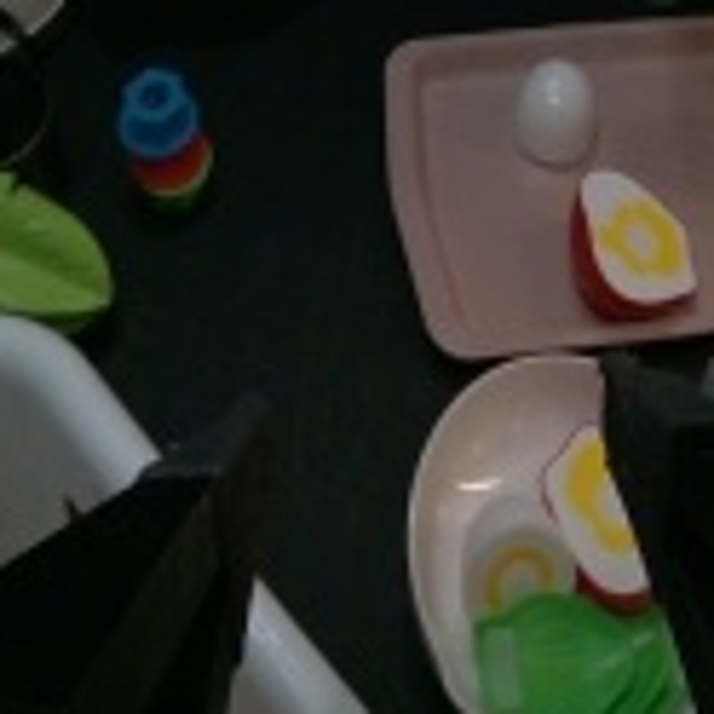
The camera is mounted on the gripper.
Q: What's nearer the camera in this picture, point 227,100 or point 382,699?
A: Point 382,699
Q: camera-to-point 595,60 minus camera-to-point 388,394? No need to be exact. Spell it out.
A: Eighty-three millimetres
Q: Compared with point 572,498, is point 319,227 closer to the camera?
A: No
Q: camera to point 319,486 distance pls
No need to be exact. Spell it out.
A: Three hundred fifty-three millimetres
Q: how far apart point 382,699 and point 572,498
No need to be exact. Spell it out.
A: Eighty-four millimetres
Q: Find the distance between point 595,60 and point 319,227. No need to be exact. Spell it out.
A: One hundred sixty-three millimetres
